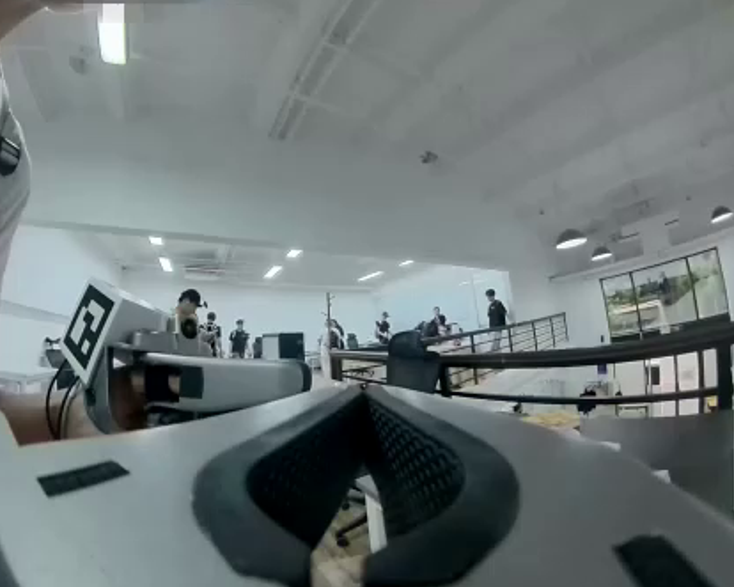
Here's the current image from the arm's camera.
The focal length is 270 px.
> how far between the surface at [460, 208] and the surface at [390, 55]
Approx. 2.87 metres.
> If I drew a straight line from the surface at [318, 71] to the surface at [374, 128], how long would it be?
Approx. 1.17 metres.
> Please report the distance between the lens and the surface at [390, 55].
Approx. 1.93 metres.
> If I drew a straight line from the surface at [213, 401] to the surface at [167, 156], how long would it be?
Approx. 3.17 metres.
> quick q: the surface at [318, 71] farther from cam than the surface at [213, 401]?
Yes.
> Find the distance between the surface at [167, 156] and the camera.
Approx. 2.16 metres.
